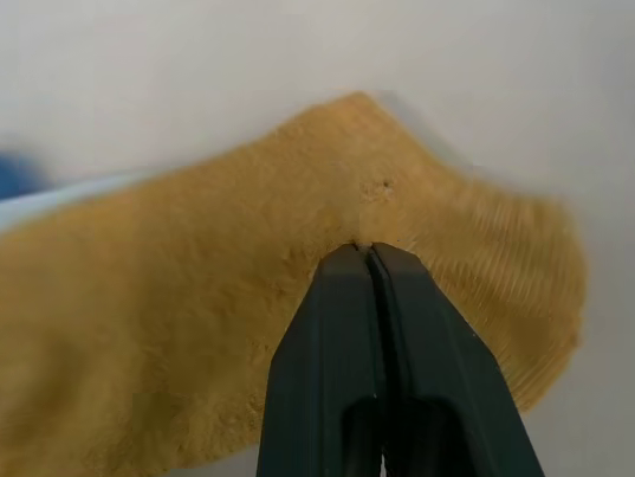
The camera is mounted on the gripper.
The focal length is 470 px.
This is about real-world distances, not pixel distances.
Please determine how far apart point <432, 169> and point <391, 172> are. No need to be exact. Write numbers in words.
one centimetre
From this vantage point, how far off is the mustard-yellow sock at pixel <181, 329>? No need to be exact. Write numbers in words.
ten centimetres
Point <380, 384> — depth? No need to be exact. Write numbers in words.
six centimetres
